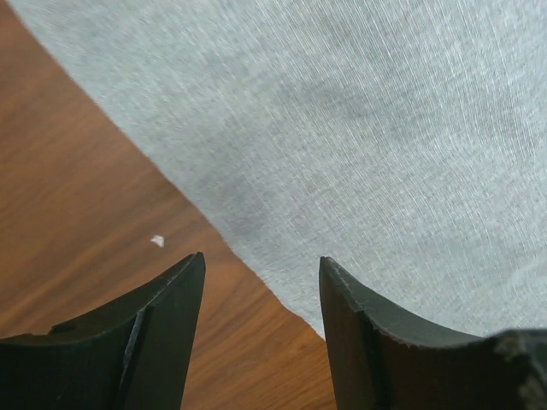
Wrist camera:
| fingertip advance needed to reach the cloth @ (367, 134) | 3.4 inches |
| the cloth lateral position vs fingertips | right: 2.5 inches |
